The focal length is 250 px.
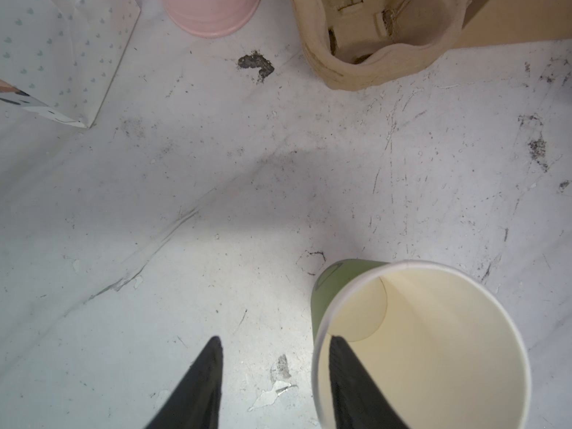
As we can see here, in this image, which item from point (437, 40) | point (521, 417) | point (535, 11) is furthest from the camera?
point (535, 11)

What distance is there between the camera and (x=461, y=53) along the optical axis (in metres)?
0.221

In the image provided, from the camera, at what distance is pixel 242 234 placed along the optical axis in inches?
8.33

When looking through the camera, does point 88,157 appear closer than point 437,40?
No

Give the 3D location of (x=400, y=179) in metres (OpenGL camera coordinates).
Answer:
(0.098, 0.029, -0.216)

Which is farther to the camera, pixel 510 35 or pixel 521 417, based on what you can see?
pixel 510 35

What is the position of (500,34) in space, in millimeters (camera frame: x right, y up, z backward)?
(176, 138, -206)

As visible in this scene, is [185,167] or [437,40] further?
[185,167]

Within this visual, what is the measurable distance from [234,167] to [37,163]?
0.175 meters

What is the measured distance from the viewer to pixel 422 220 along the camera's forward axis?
0.215 metres

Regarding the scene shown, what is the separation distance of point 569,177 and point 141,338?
388 mm

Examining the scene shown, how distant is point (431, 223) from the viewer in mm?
215

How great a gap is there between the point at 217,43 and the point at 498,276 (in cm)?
30.8

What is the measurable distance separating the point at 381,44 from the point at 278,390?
27.9 centimetres

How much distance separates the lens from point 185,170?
21.3 cm

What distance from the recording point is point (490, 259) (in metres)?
0.215

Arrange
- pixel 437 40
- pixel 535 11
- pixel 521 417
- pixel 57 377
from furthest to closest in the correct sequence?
pixel 57 377 > pixel 535 11 > pixel 437 40 > pixel 521 417

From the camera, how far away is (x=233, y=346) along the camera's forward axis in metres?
0.208

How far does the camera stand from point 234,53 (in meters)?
0.217

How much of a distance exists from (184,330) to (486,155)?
29.5 centimetres

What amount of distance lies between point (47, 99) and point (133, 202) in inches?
3.44

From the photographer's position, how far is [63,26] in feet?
0.526

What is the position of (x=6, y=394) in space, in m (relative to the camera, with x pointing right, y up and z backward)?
(-0.237, -0.143, -0.203)
